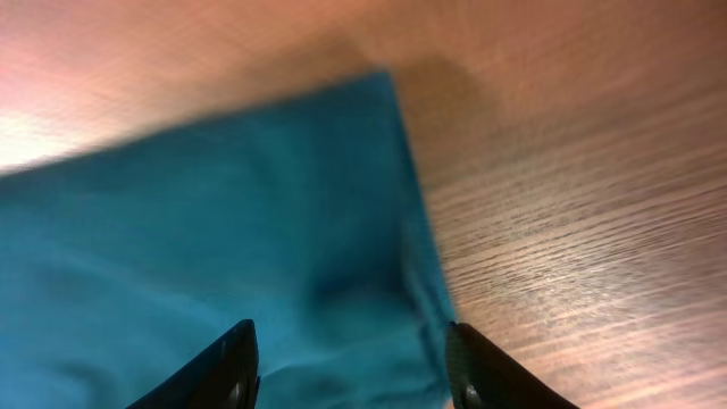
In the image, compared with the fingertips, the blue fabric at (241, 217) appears higher.
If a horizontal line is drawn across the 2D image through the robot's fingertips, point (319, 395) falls below it.
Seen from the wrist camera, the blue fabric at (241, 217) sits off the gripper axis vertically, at 0.7 centimeters up.
